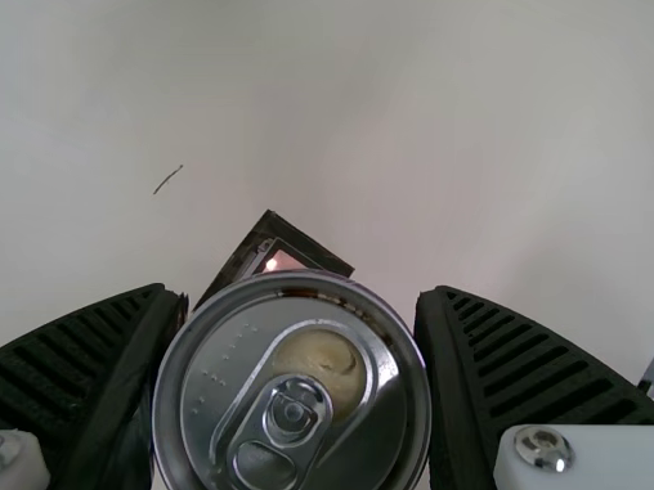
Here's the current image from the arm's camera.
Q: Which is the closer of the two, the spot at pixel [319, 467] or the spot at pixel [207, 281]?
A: It's the spot at pixel [319, 467].
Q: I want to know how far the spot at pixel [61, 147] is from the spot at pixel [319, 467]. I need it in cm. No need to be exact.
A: I get 26 centimeters.
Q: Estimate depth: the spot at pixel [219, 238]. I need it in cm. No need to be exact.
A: 28 centimeters from the camera.
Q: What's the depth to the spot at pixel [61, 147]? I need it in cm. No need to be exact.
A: That's 28 centimeters.
